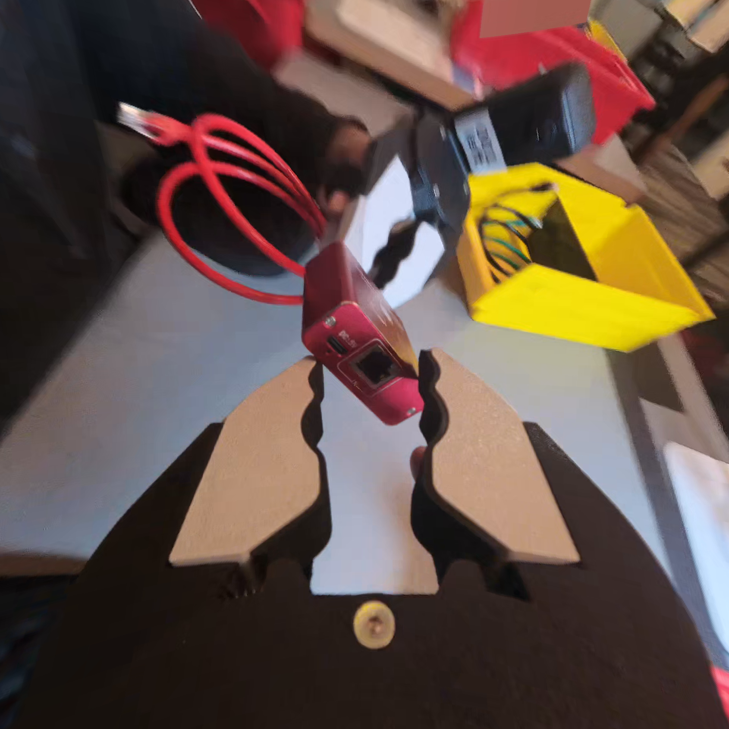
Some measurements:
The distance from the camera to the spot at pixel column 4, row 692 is 15.0 centimetres.
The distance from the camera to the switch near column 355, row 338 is 12.1 centimetres.
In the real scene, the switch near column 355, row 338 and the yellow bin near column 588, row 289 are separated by 35.4 centimetres, point to point.
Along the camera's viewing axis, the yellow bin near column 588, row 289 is 36.8 centimetres out.
